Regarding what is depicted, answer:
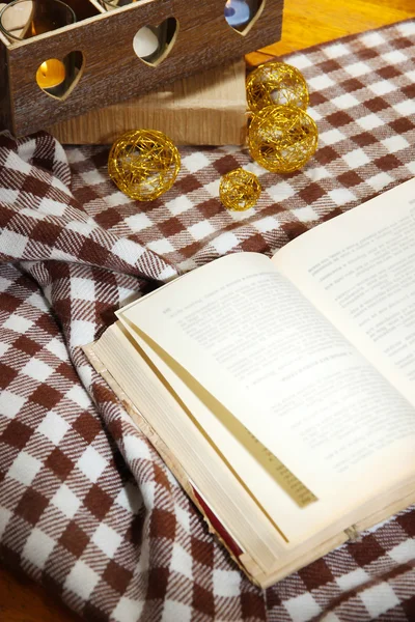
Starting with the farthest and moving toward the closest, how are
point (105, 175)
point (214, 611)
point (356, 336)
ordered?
point (105, 175), point (356, 336), point (214, 611)

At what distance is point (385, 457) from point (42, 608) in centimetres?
29

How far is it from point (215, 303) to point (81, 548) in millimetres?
229

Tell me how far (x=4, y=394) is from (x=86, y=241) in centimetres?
16

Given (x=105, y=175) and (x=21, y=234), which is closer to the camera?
(x=21, y=234)

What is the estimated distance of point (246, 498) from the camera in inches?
22.2

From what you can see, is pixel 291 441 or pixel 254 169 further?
pixel 254 169

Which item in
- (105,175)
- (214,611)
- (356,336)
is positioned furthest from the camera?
(105,175)

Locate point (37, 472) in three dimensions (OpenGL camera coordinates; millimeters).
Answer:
(-138, -131, -608)

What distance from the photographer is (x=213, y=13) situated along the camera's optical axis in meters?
0.78

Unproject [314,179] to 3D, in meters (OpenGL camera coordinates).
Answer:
(0.12, 0.15, -0.83)

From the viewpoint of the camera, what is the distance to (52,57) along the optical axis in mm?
700

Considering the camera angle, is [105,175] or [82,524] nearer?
[82,524]

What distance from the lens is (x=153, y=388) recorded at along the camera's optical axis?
63cm

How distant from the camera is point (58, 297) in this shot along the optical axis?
698 millimetres

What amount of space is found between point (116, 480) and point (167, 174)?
0.35 metres

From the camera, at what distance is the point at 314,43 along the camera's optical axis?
100 cm

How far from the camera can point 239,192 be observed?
0.80 m

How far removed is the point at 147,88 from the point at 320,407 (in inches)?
15.7

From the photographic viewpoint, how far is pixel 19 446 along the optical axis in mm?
621

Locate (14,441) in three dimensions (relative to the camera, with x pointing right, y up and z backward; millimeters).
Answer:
(-161, -108, -624)

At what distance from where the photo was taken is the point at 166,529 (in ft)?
1.87

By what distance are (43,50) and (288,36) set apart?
1.42 feet
